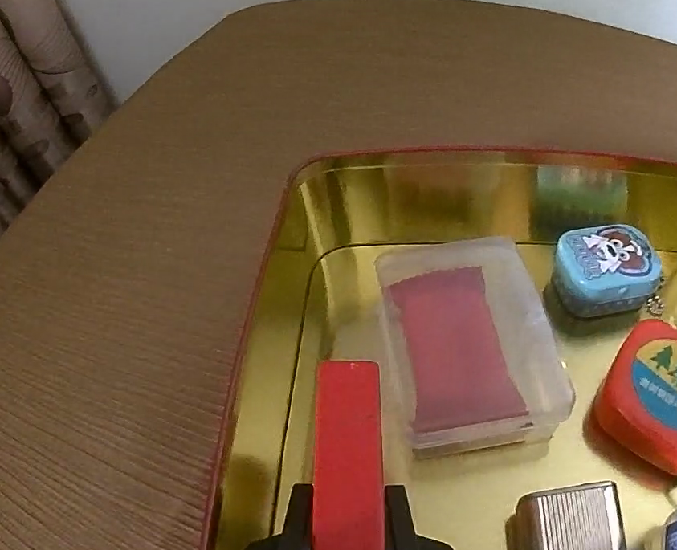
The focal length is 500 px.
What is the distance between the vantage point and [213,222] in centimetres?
25.9

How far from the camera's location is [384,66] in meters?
0.35

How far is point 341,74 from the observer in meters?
0.35

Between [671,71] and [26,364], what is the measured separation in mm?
488

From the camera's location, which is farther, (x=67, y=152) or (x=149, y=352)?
(x=67, y=152)

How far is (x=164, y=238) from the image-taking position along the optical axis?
259mm

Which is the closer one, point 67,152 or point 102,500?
point 102,500

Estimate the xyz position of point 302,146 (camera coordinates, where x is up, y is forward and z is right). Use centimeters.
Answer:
(7.9, 29.4, -2.2)

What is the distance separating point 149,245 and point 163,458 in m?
0.13

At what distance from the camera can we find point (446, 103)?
0.30 meters

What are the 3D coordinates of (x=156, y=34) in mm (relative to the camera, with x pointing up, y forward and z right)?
(338, 586, -243)

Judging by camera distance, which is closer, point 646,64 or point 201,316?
point 201,316

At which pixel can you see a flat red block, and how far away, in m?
(348, 464), 0.101 m

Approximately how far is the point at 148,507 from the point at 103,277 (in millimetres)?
136

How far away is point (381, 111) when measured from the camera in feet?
1.01

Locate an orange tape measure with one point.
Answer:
[667,396]

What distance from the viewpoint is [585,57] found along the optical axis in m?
0.33

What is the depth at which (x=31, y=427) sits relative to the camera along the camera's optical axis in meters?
0.19

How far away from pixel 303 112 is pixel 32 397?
0.782 feet

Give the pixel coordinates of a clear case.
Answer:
(475, 344)
